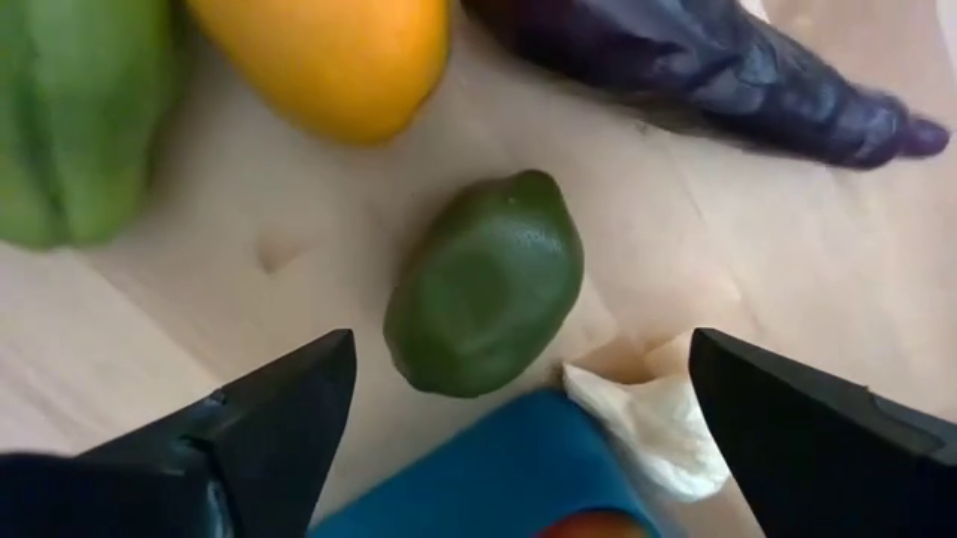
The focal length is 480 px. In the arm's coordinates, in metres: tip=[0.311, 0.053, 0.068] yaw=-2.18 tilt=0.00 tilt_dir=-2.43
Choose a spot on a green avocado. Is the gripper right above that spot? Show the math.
Green avocado: at (489, 284)
Going straight down, the gripper lands at: (511, 299)
Offset right in the picture ≈ -0.006 m
Offset up in the picture ≈ 0.004 m
Picture right, in the arm's axes = (cos(yaw), sin(yaw)) = (cos(-2.18), sin(-2.18)) = (-0.572, -0.820)
Picture up, in the arm's axes = (-sin(yaw), cos(yaw)) = (0.820, -0.572)
Move = offset right × picture right + offset up × picture up = -0.006 × (-0.572, -0.820) + 0.004 × (0.820, -0.572) = (0.007, 0.003) m
New position = tip + move = (0.311, 0.053) + (0.007, 0.003) = (0.318, 0.056) m
Length of the move = √(0.007² + 0.003²) = 0.008 m
Lined up (within 0.02 m)? 0.008 < 0.02, so yes
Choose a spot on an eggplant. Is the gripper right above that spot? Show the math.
Eggplant: at (693, 53)
Going straight down, the gripper lands at: (511, 299)
Offset right in the picture ≈ 0.045 m
Offset up in the picture ≈ 0.065 m
Picture right, in the arm's axes = (cos(yaw), sin(yaw)) = (cos(-2.18), sin(-2.18)) = (-0.572, -0.820)
Picture up, in the arm's axes = (-sin(yaw), cos(yaw)) = (0.820, -0.572)
Move = offset right × picture right + offset up × picture up = 0.045 × (-0.572, -0.820) + 0.065 × (0.820, -0.572) = (0.028, -0.074) m
New position = tip + move = (0.311, 0.053) + (0.028, -0.074) = (0.339, -0.021) m
Length of the move = √(0.028² + (-0.074)²) = 0.079 m
Lined up (within 0.02 m)? 0.079 ≥ 0.02, so no
